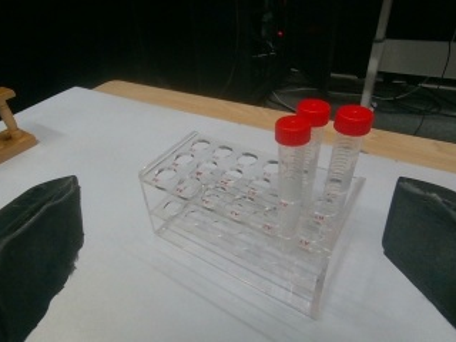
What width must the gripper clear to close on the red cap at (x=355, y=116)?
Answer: 2.1 cm
